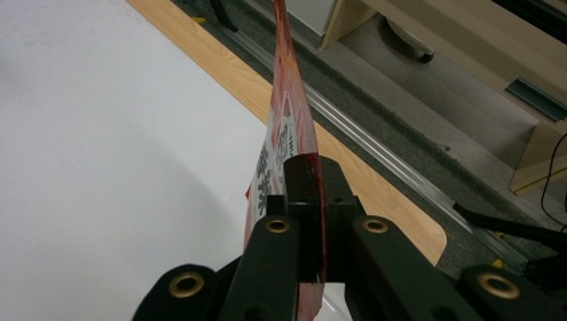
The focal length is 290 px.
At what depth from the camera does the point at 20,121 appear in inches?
15.06

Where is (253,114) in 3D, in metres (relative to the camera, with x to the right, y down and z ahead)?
(-0.047, -0.073, 0.463)

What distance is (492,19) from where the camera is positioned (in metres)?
1.020

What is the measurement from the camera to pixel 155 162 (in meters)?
0.391

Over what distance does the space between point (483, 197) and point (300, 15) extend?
124.9cm

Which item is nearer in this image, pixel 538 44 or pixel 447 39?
pixel 538 44

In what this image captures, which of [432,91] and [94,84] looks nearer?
[94,84]

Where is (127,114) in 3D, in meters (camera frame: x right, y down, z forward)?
(-0.226, -0.066, 0.421)

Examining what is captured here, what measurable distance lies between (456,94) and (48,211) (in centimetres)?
182.0

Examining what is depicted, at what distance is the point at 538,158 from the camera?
1306 millimetres

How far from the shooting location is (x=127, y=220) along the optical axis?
1.136 feet

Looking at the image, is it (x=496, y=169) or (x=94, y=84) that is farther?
(x=496, y=169)

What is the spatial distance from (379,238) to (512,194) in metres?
1.626

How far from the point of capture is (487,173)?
1352mm

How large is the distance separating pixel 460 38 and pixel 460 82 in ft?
2.086

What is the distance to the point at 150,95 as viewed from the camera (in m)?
0.445

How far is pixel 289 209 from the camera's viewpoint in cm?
8.1

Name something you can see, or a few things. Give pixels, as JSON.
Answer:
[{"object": "thin red packet", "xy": [286, 126]}]
